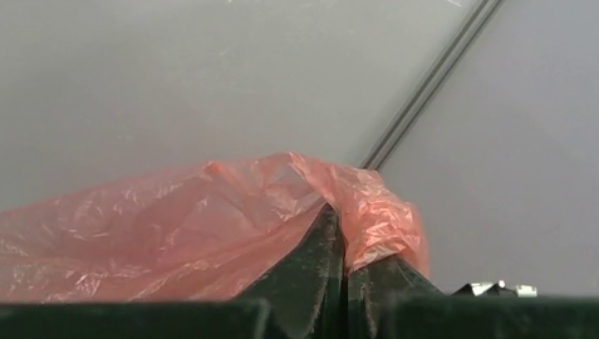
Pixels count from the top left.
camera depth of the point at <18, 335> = 3.5 centimetres
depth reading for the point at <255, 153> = 94.4 centimetres
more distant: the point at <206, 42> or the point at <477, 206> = the point at <477, 206>
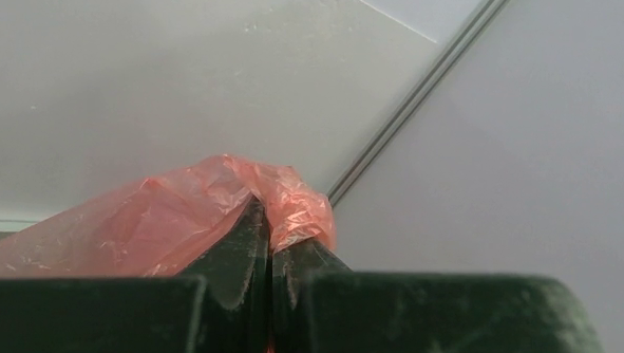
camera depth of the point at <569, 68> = 82.6 centimetres
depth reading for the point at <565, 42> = 83.5 centimetres
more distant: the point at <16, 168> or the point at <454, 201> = the point at <454, 201>
